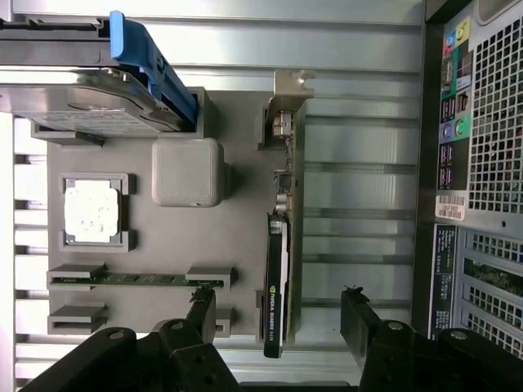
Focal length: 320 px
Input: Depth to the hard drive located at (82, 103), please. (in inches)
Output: 6.1 in
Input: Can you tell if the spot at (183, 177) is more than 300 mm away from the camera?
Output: nope
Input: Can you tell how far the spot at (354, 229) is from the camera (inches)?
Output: 11.0 in
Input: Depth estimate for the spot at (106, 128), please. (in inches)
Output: 8.8 in
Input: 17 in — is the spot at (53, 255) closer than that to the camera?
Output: yep
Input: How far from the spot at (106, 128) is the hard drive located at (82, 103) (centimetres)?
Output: 7.2 cm
